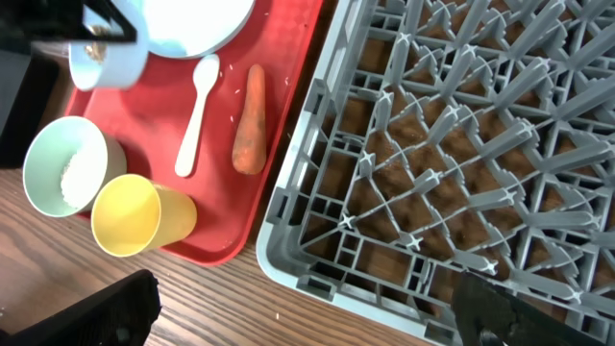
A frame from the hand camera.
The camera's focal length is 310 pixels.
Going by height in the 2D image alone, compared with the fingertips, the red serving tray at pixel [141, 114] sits higher.
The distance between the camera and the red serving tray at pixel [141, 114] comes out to 403 mm.
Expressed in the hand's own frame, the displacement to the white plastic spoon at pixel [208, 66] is 122 mm left, 30 mm up and 332 mm forward.
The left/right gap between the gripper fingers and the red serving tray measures 214 mm left.
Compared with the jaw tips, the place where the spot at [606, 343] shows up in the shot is lower.
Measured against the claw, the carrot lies left.
